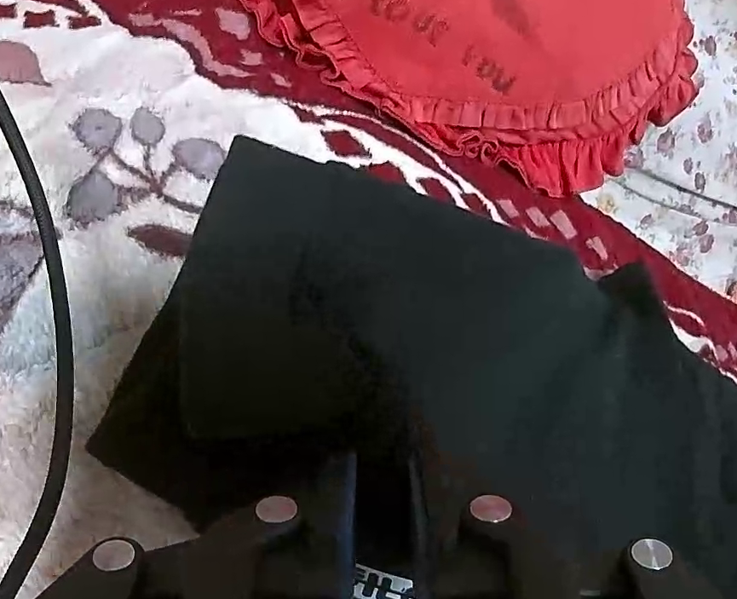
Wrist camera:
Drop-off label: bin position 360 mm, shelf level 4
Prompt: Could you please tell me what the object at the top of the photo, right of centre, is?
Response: It is a red fabric item with ruffled edges, possibly a cushion or its cover.

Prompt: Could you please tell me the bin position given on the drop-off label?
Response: 360 mm

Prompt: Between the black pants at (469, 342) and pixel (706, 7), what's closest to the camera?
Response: black pants at (469, 342)

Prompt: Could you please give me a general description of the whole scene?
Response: A dark, folded piece of clothing lies on a soft patterned blanket in white, dark red and grey. A red ruffled fabric item is above it, with a floral-print cloth at the right and a black cable along the left. The black gripper is visible at the bottom edge.

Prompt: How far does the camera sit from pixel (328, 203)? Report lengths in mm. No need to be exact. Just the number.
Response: 173

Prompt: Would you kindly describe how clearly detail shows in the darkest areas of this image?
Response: Poorly; the dark areas lose most detail.

